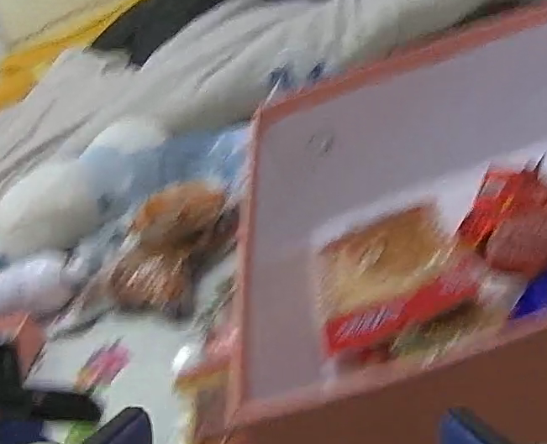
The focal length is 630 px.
Query: Does the surface at (342, 86) fall at a range of less than 110 centimeters from the camera? Format: JSON
Result: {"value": true}
Query: What's the range from the camera to the surface at (331, 322) (cm)? Format: JSON
Result: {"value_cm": 40.6}
Query: If I'm looking through this camera, how far away is the surface at (39, 4) (cm)? Format: JSON
Result: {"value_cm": 200.9}
Query: I need to know which of the surface at (244, 82) and the surface at (491, 377) is farther from the camera. Format: JSON
Result: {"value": "surface at (244, 82)"}
